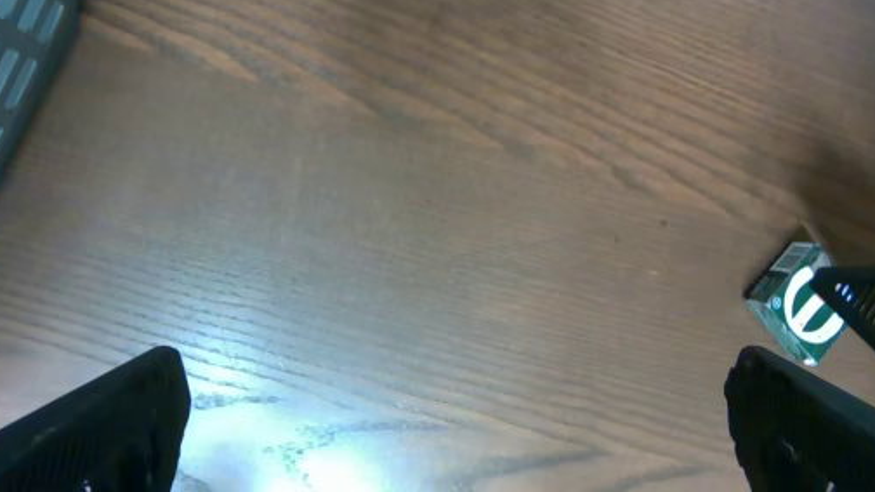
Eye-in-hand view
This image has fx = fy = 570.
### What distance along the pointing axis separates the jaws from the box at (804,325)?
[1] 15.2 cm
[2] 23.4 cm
2

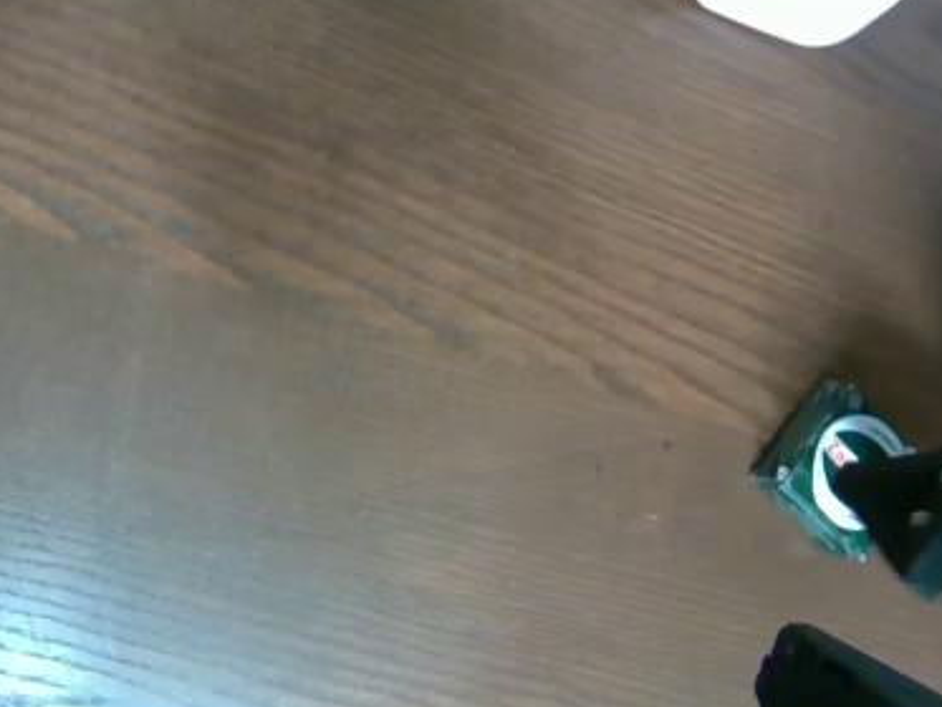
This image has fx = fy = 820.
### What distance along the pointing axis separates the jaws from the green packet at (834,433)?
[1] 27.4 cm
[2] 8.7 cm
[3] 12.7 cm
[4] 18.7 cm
1

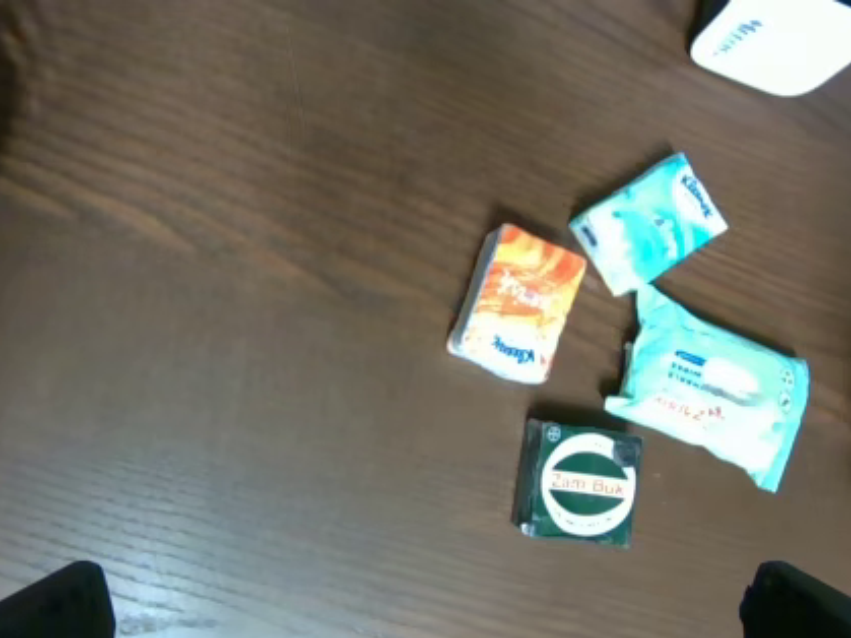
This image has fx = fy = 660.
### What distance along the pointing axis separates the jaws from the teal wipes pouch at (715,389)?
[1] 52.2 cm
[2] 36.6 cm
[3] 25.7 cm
3

